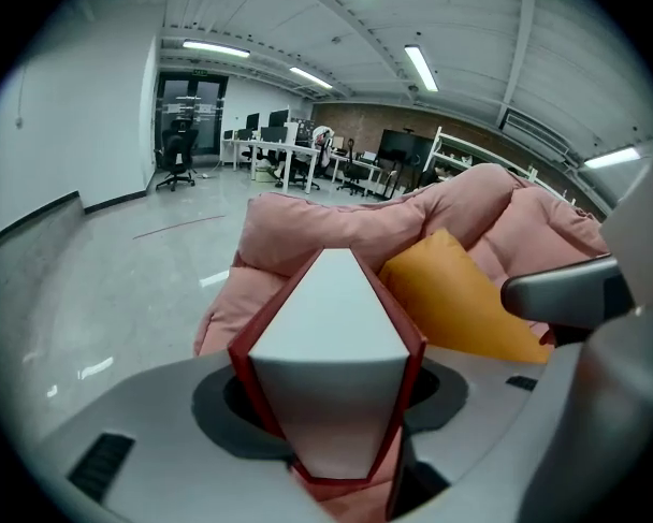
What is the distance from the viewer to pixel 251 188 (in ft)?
7.765

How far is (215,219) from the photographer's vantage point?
54.75 inches

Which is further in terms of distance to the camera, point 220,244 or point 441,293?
point 220,244

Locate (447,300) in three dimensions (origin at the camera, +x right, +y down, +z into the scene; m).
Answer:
(0.171, 0.055, 0.193)

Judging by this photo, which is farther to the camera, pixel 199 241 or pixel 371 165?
pixel 371 165

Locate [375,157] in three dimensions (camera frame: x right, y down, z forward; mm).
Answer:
(1198, -2602, 3516)

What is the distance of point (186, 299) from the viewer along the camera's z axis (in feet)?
2.265

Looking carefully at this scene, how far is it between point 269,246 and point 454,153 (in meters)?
4.290

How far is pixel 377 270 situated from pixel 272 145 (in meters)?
2.737

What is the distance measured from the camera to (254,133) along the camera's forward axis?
8.165ft

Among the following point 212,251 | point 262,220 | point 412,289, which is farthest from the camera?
point 212,251

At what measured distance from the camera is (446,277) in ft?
0.690

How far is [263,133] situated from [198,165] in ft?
7.551

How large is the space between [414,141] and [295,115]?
3.668 meters

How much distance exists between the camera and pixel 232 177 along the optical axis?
272.2 cm

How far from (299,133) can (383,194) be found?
2574mm

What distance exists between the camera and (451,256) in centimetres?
22.6

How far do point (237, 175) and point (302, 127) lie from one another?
1812 mm

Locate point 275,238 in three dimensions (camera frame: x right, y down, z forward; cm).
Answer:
(-10.2, -4.5, 31.4)

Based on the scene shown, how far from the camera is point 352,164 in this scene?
3345mm

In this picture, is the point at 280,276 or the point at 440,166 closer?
the point at 280,276

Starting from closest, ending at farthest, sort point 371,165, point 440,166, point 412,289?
1. point 412,289
2. point 440,166
3. point 371,165

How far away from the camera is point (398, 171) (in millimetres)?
3260
